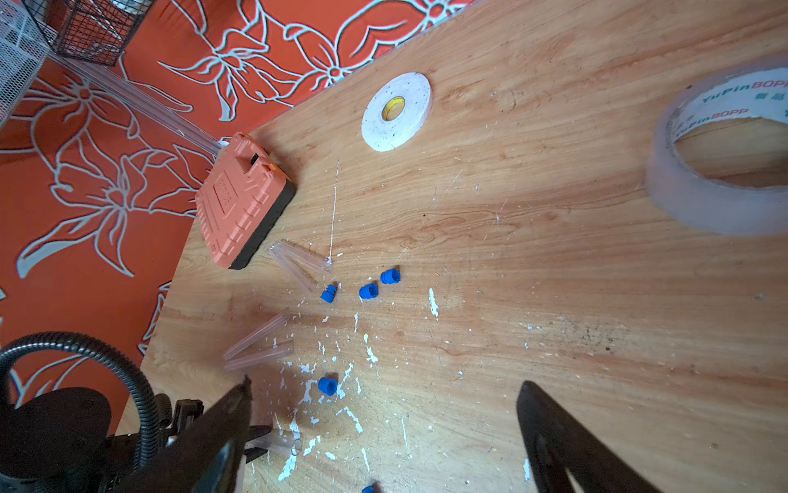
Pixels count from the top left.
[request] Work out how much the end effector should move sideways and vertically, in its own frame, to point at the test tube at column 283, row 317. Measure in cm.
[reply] Left: 15.2 cm; down: 18.5 cm.
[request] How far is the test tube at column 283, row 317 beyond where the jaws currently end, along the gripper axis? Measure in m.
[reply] 0.250 m.
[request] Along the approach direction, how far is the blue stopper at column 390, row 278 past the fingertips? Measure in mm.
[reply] 201 mm.
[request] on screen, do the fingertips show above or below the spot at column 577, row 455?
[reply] Above.
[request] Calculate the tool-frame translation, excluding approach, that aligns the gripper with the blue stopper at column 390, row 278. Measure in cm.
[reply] Right: 0.3 cm; down: 8.9 cm.
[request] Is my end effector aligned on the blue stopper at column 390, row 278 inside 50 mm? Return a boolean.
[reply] False
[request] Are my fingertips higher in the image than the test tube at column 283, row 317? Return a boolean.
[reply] False.
